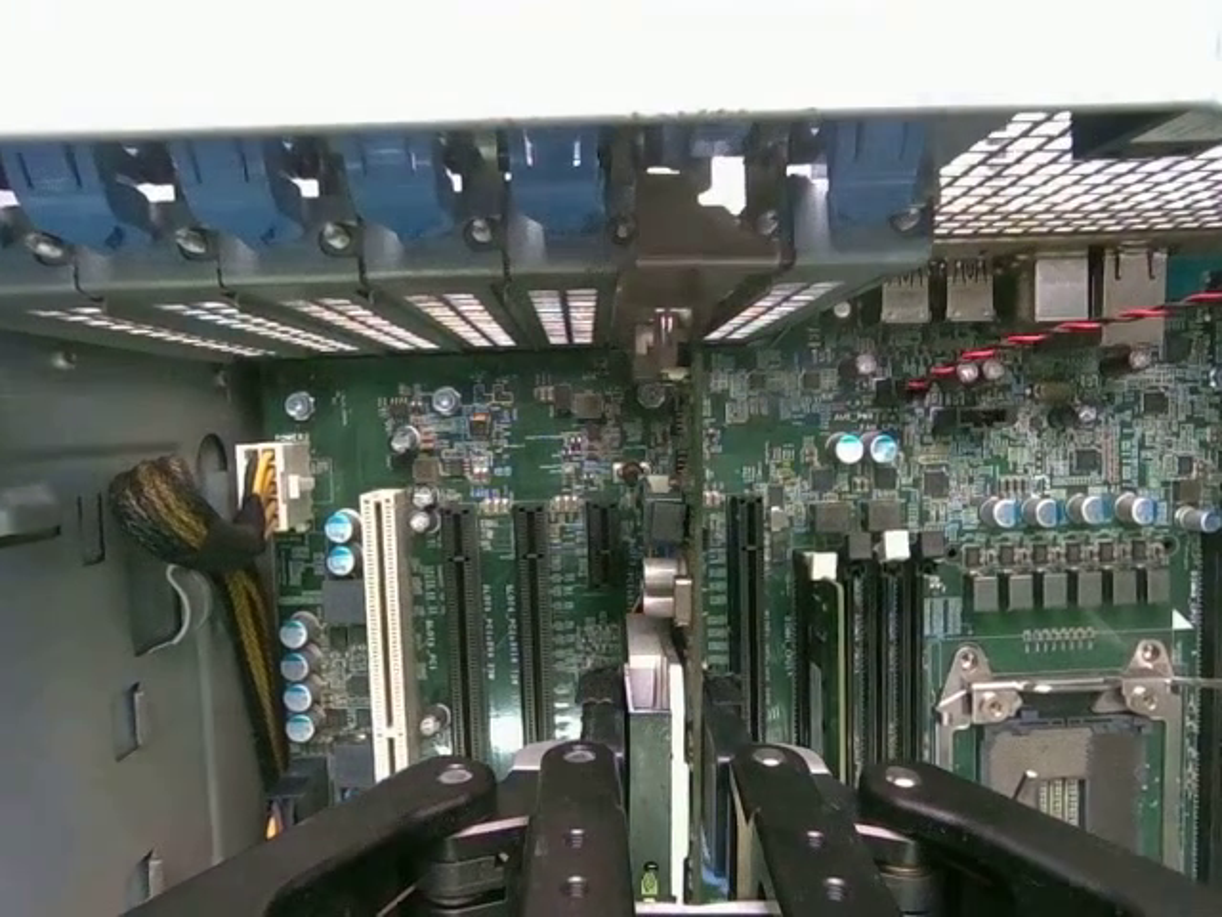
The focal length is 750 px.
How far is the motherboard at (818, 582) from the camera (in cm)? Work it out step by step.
True size ≈ 27.6 cm
Edge pixels: (278, 573), (1202, 589)
Size in the image = √((1202 - 278)² + (589 - 573)²) = 924 px
Distance from the camera = focal length · true size / size in the image = 750 · 27.6 / 924 = 22.4 cm
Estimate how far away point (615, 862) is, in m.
0.08
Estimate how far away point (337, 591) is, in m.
0.21
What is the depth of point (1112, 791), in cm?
22.6
